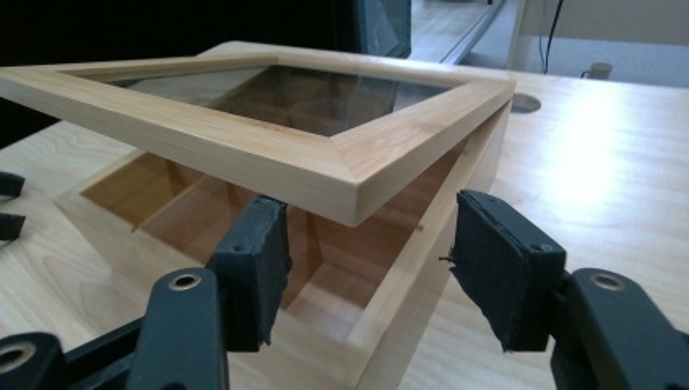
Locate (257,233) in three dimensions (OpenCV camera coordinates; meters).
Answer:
(-0.018, 0.008, 0.075)

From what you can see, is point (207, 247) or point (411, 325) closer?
point (411, 325)

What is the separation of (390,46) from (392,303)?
2.134m

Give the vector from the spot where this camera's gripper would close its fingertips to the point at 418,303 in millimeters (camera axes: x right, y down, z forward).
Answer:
(26, 44, 51)

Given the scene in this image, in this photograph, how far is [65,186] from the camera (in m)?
0.373

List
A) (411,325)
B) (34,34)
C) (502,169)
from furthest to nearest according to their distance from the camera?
(34,34), (502,169), (411,325)

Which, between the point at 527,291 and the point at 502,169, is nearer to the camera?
the point at 527,291

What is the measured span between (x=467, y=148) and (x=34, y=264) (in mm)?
352

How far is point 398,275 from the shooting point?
140mm

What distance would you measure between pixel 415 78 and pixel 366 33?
4.918 ft

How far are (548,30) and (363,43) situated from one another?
75.1cm

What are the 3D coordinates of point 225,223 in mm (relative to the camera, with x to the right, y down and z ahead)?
(-81, 20, 240)

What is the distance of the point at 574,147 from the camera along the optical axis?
0.325 meters

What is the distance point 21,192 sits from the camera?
37.5 centimetres

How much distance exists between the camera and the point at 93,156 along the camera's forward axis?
0.411 metres

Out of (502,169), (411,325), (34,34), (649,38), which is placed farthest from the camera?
(649,38)

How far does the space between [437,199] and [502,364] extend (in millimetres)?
102

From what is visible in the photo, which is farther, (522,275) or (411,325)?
(411,325)

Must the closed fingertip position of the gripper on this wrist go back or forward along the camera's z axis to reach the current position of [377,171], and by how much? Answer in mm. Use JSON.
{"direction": "back", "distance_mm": 26}

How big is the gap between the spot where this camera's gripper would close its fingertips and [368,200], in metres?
0.027

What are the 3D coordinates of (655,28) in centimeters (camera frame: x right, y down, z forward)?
(109.4, -58.3, 123.4)

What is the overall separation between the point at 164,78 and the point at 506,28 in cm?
266.9

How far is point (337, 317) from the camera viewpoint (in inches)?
8.81

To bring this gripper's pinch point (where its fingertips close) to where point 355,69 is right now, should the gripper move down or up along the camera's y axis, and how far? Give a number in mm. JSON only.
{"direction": "up", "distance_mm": 119}

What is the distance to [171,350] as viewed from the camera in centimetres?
5.1

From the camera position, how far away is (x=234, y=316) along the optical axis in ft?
0.235

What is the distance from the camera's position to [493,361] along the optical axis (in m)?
0.194
